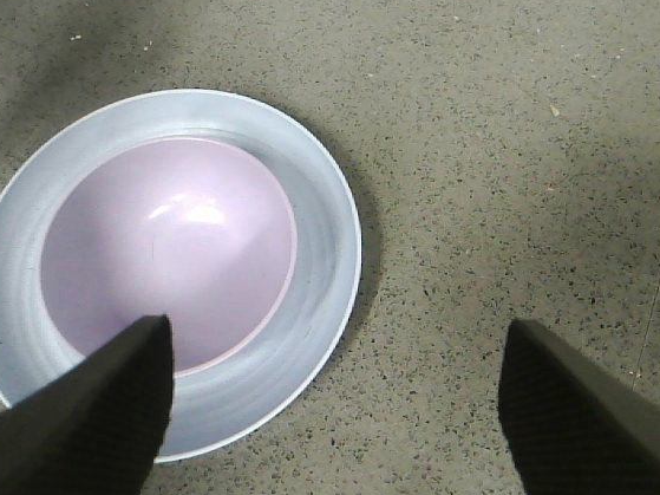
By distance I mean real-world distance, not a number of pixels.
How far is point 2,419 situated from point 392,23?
0.410m

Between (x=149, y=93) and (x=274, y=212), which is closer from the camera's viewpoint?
(x=274, y=212)

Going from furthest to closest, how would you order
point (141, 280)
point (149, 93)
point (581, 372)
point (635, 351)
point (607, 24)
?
point (607, 24), point (149, 93), point (141, 280), point (635, 351), point (581, 372)

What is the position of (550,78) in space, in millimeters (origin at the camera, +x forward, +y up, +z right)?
(400, 118, 154)

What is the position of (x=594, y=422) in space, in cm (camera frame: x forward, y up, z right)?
(8.4, -2.5, 3.7)

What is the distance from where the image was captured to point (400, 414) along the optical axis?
31.7 centimetres

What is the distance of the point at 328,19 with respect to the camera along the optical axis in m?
0.437

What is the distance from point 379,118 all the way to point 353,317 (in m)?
0.141

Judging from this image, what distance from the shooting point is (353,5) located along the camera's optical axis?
0.441 m

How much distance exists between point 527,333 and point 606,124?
0.325 meters

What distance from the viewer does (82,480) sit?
8.2cm

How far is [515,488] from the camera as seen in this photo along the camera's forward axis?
0.981 feet

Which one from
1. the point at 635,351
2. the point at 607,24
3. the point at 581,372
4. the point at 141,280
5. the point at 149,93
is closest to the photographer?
the point at 581,372

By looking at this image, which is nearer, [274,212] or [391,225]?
[274,212]

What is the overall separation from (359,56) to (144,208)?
18.8 centimetres

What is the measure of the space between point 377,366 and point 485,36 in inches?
10.05

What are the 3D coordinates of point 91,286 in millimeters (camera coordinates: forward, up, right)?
(325, -21, -129)

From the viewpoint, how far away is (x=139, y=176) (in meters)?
0.342

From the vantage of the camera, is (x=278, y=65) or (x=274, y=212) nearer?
(x=274, y=212)

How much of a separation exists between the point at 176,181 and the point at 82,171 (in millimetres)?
77

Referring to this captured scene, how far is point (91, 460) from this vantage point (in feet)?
0.277

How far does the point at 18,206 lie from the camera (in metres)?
0.365

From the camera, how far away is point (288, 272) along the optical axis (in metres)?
0.296
